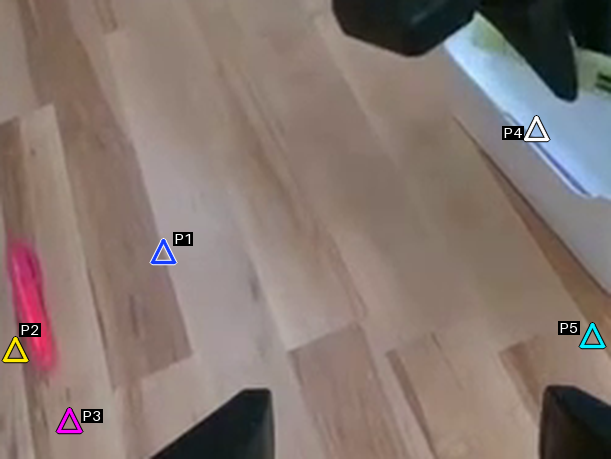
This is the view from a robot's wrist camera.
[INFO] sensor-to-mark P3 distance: 0.390 meters
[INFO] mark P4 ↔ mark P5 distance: 0.127 meters
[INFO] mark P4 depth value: 0.426 meters
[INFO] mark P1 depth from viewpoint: 0.440 meters
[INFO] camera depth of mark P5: 0.351 meters
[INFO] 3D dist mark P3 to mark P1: 0.103 meters
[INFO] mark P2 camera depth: 0.424 meters
